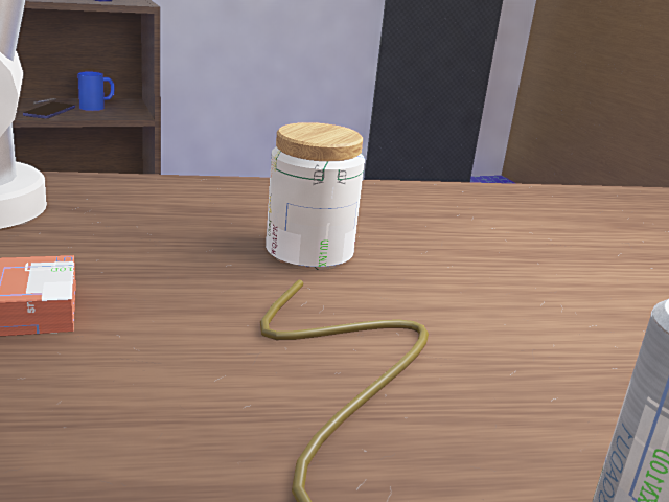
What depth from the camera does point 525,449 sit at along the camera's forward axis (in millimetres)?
430

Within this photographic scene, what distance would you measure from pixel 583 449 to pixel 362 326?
0.571 ft

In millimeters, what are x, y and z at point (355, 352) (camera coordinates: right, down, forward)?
(15, 73, 509)

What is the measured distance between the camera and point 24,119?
6.005 feet

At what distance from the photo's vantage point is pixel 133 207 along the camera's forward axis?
28.56 inches

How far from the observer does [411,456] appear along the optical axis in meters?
0.412

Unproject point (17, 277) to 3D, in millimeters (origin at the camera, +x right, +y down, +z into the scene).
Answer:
(-231, 19, 503)

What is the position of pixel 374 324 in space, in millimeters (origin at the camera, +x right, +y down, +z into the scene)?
(30, 56, 539)

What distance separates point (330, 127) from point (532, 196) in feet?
1.150

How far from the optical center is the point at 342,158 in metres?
0.592

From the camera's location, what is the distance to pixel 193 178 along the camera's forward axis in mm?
829

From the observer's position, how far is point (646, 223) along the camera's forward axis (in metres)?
0.830

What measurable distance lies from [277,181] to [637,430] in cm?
36.6

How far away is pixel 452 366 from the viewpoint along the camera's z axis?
50.6 cm

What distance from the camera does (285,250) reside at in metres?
0.622
